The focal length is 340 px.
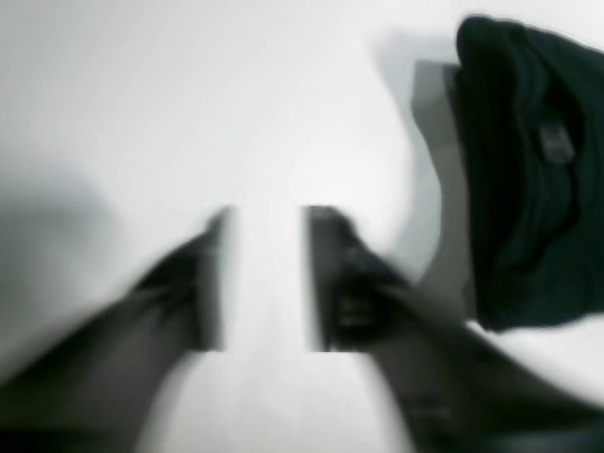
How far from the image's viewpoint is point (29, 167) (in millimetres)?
205

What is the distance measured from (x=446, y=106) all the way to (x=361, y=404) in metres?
0.208

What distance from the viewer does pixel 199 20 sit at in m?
0.240

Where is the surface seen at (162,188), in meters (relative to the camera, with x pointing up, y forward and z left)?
(0.025, 0.215, 0.090)

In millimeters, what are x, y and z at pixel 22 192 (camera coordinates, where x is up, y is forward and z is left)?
(21, 202, 176)

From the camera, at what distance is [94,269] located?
0.200 m

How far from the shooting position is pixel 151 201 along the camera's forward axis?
0.697ft

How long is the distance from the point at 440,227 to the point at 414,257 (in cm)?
2.8

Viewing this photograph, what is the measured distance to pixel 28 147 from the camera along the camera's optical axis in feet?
0.681

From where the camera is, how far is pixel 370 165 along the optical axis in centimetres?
23.7

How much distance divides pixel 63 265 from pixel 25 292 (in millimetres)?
27

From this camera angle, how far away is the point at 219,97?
0.232 metres

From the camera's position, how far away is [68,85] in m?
0.218

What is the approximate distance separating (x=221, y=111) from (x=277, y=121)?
0.038m

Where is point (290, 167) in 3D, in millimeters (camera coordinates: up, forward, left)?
(40, 230, 8)

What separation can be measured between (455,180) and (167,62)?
0.214 m

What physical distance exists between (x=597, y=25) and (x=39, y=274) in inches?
17.28

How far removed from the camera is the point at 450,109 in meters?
0.251
